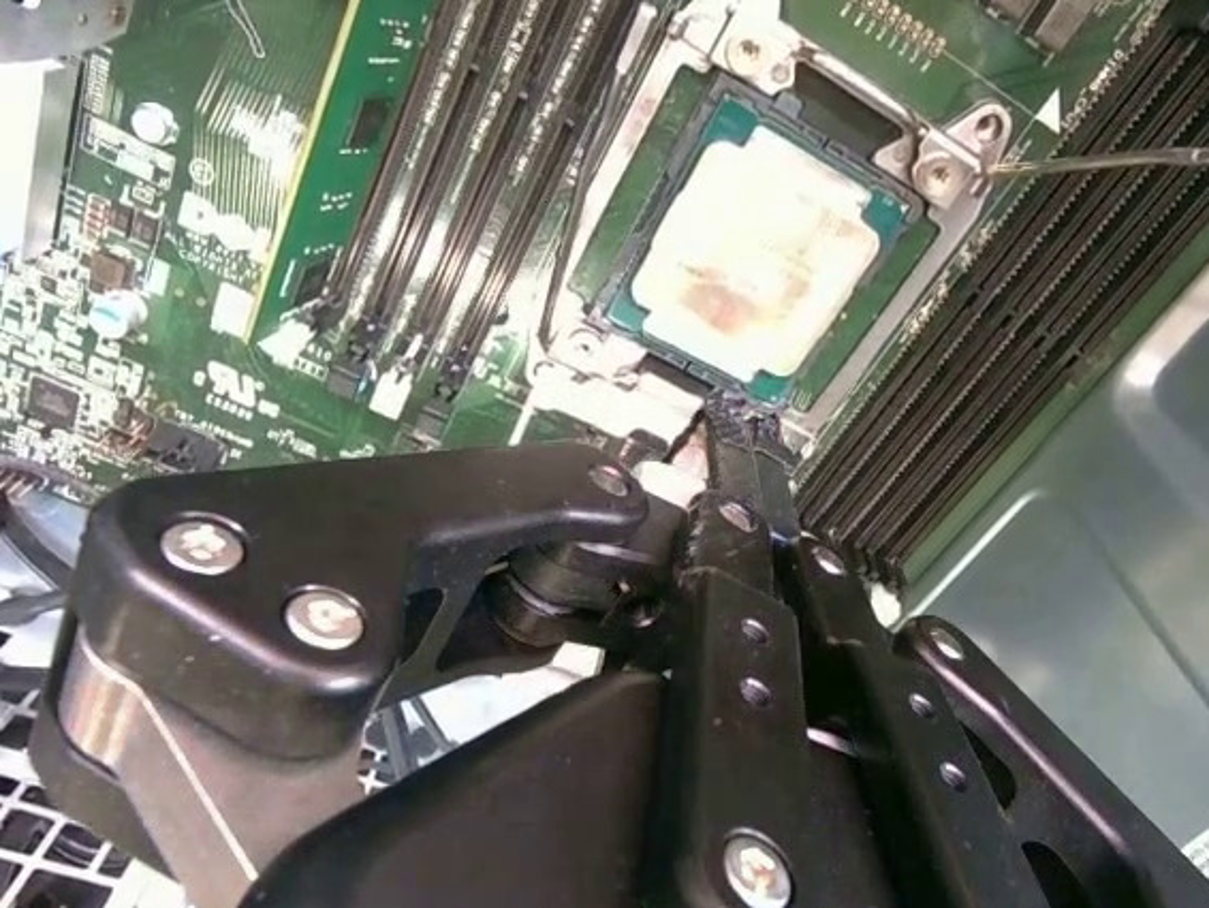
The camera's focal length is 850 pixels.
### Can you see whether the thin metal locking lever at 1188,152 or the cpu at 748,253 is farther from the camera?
I'd go with the cpu.

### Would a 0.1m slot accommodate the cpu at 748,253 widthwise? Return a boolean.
True

